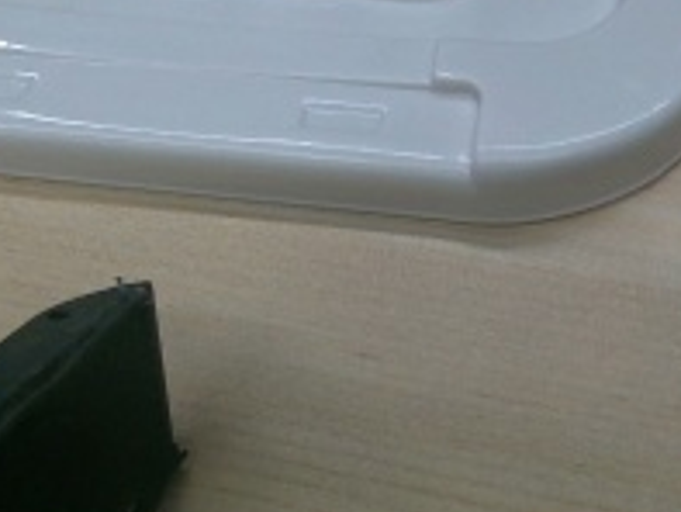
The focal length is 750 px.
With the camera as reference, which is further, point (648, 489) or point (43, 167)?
point (43, 167)

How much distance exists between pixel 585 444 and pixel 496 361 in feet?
0.052

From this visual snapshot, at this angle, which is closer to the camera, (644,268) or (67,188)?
(644,268)

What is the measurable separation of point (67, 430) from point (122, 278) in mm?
46

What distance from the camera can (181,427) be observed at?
102 mm

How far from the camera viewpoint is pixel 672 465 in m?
0.090

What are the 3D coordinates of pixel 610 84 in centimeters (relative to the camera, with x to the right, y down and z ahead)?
(3.9, -2.5, 10.3)

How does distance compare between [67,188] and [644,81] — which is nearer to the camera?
[644,81]

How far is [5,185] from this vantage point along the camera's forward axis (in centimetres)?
12.5

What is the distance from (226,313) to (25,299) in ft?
0.095

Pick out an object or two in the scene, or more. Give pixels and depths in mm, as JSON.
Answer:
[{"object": "white lid", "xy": [285, 36], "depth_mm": 119}]

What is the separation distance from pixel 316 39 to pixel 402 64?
0.015 metres

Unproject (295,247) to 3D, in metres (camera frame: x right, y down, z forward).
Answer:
(-0.006, -0.001, 0.112)

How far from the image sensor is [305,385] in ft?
0.336

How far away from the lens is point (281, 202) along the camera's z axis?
0.114 metres

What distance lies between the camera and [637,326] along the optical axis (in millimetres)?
99

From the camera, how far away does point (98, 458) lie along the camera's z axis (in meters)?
0.074

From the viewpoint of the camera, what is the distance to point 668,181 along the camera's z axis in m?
0.108
